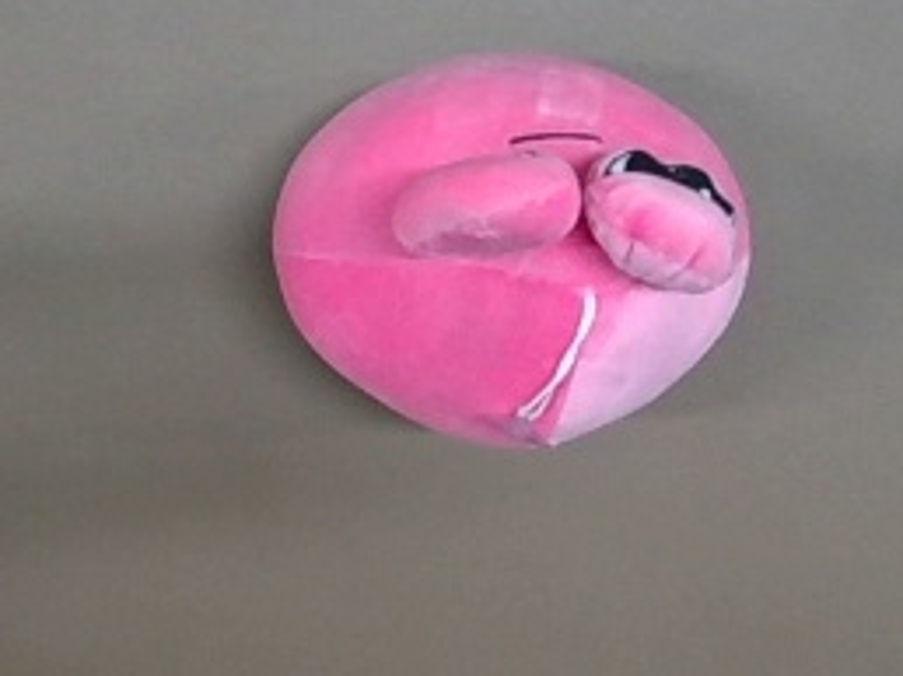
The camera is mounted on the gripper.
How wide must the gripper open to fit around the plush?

0.160 meters

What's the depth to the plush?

0.427 meters

